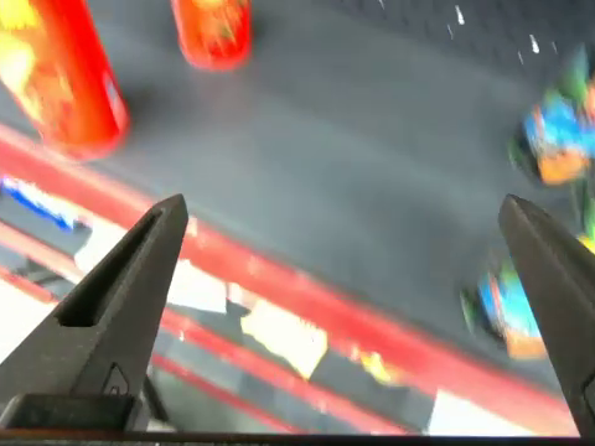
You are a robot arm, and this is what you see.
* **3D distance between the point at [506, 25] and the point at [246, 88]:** 251 millimetres
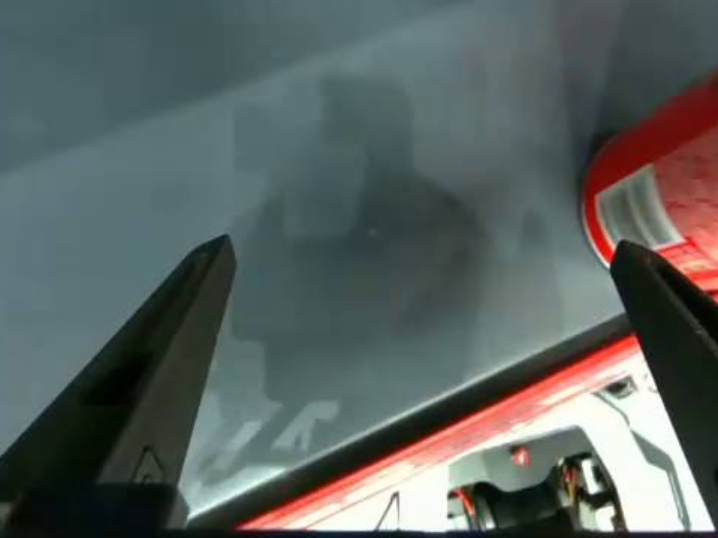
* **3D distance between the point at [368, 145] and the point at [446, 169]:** 29 millimetres
